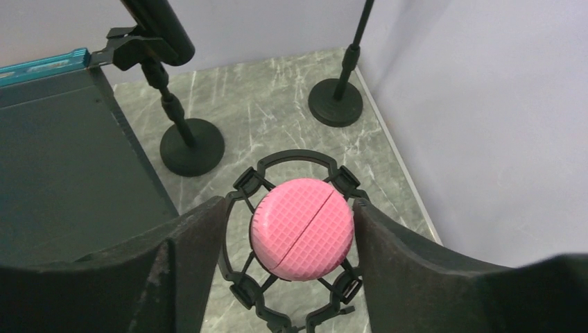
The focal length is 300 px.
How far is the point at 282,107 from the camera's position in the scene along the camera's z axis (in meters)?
0.590

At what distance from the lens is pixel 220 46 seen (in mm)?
577

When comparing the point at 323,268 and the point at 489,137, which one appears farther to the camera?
the point at 489,137

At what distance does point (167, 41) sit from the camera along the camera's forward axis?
29.4 cm

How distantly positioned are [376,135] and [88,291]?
57.2 centimetres

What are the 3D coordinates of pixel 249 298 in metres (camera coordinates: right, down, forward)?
(-0.027, 0.074, 0.166)

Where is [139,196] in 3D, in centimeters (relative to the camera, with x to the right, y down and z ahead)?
(-18.1, 3.6, 34.0)

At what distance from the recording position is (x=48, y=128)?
0.856 ft

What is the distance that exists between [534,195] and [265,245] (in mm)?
389

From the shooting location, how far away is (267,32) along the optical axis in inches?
22.76

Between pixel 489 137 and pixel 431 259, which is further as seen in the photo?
pixel 489 137

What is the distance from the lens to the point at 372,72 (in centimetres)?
65.8

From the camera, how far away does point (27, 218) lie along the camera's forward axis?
300mm

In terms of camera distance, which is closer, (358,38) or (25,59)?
(358,38)

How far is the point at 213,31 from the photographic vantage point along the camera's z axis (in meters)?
0.540

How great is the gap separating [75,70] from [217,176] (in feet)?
0.964

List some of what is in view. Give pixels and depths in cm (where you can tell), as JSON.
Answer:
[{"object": "pink microphone", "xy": [301, 229], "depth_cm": 11.2}, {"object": "black shock mount", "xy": [291, 158]}]

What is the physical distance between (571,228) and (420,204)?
226 millimetres
